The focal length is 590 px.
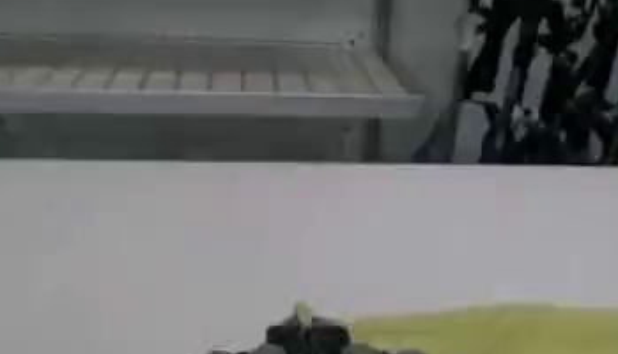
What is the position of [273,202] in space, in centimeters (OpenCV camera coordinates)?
(-3.1, 2.2, 49.7)

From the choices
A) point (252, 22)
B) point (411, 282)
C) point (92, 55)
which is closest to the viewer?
point (411, 282)

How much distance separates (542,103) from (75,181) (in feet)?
2.874

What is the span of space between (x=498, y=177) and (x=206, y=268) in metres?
0.316

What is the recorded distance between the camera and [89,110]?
94.5cm

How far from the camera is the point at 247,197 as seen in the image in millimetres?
503

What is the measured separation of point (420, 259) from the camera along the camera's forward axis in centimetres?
43.2

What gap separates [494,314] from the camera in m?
0.366

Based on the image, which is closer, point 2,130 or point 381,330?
point 381,330

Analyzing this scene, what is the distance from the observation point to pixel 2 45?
3.803 feet

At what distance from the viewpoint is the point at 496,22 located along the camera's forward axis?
1221 mm

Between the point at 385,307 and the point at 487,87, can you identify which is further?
the point at 487,87

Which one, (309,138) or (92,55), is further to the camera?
(309,138)

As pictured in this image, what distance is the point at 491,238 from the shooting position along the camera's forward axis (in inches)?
18.53

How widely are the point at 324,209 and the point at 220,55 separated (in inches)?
30.19

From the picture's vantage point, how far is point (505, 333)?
0.351 metres

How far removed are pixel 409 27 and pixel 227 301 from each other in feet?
2.749

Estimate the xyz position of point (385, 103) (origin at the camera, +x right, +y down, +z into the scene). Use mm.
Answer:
(125, -122, 992)

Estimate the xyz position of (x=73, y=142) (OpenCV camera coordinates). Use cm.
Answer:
(-53.6, -7.8, 129.6)

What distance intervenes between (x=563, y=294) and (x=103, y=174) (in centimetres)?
38.6

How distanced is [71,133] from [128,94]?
423 mm

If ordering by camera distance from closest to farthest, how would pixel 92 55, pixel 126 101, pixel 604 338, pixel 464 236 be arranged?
pixel 604 338 → pixel 464 236 → pixel 126 101 → pixel 92 55

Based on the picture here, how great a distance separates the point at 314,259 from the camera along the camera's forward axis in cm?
42.1
